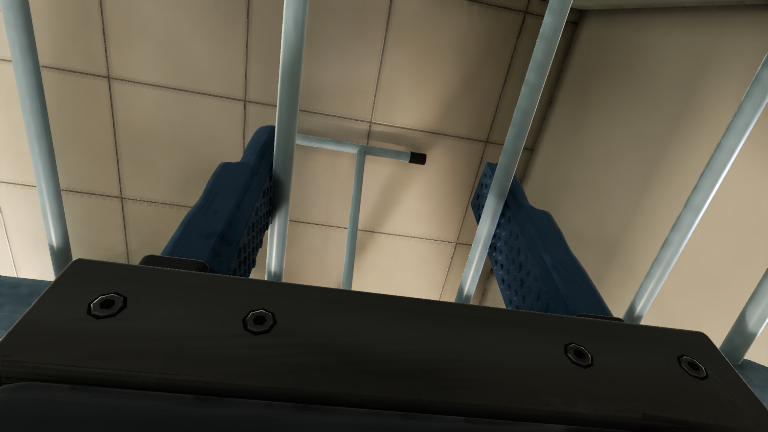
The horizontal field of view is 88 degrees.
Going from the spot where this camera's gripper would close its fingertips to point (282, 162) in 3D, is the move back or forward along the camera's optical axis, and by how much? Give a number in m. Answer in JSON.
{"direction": "back", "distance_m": 0.035}

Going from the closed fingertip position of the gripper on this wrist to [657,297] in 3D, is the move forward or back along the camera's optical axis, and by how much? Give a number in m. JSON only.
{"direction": "forward", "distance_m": 0.450}

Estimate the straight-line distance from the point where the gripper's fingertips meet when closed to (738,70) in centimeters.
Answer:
61.9

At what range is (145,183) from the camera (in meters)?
1.03

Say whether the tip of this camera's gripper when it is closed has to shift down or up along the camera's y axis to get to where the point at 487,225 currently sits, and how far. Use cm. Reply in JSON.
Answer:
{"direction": "down", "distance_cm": 2.1}

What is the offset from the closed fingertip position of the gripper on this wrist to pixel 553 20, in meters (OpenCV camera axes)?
(0.043, -0.032, -0.048)

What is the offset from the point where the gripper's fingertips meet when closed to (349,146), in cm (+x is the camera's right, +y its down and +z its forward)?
(-8.4, -15.0, 81.8)

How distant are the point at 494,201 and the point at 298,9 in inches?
3.03

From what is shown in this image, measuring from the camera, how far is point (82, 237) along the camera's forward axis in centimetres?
109.1

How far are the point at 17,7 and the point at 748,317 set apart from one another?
25.1 centimetres

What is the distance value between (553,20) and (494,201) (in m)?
0.05

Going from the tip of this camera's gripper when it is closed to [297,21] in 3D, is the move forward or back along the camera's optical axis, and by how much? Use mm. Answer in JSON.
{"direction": "back", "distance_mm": 51}

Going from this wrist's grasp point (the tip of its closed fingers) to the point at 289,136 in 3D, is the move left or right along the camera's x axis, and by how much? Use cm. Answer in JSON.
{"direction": "left", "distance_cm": 2.7}

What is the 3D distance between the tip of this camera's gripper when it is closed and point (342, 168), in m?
0.91

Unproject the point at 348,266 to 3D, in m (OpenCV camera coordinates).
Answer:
(-0.072, 0.103, 0.818)

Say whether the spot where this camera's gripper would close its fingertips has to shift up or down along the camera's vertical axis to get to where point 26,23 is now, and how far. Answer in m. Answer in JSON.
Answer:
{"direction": "up", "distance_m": 0.030}

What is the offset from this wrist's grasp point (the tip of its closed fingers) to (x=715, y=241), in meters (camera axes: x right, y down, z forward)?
(0.431, 0.051, 0.372)

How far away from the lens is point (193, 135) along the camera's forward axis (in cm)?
98.7

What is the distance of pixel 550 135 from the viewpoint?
3.203 ft

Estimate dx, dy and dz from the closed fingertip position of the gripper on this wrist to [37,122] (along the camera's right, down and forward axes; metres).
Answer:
(-0.094, -0.007, -0.044)
